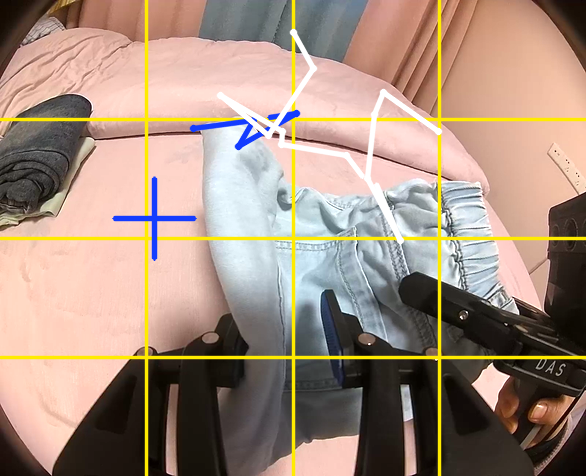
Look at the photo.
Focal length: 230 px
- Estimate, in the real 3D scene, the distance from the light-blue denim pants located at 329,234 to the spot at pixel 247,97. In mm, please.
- 293 millimetres
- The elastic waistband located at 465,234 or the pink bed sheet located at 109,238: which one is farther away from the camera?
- the pink bed sheet
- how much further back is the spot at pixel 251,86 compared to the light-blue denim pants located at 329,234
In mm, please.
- 156 millimetres
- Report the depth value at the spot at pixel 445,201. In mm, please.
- 143 millimetres
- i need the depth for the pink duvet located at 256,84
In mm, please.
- 338 millimetres
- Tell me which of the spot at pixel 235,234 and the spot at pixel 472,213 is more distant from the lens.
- the spot at pixel 472,213
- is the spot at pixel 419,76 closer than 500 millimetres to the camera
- no
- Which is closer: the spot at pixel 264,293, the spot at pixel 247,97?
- the spot at pixel 264,293
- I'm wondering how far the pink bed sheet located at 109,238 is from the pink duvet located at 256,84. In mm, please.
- 347 millimetres
